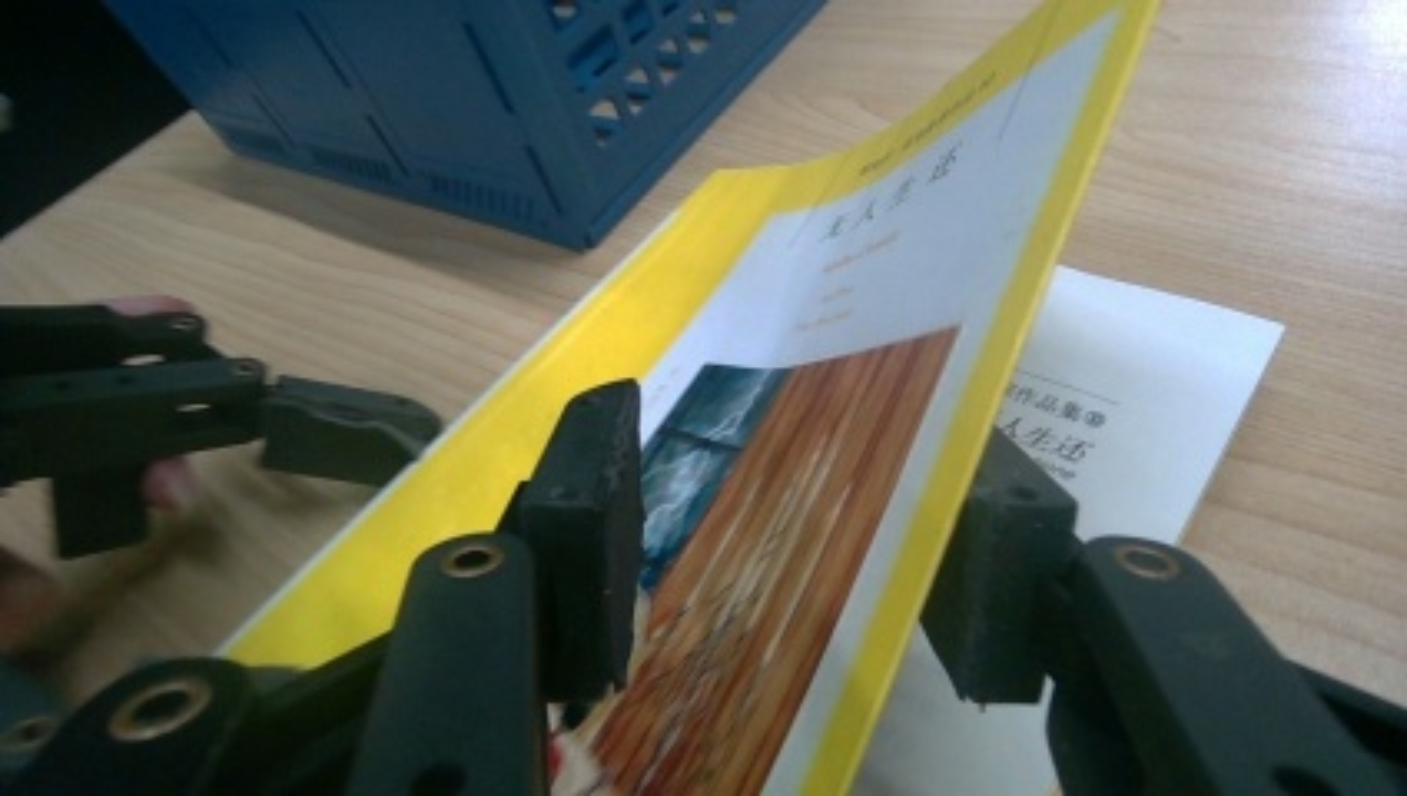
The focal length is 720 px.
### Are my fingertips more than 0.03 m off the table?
yes

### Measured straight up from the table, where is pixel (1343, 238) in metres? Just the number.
0.000

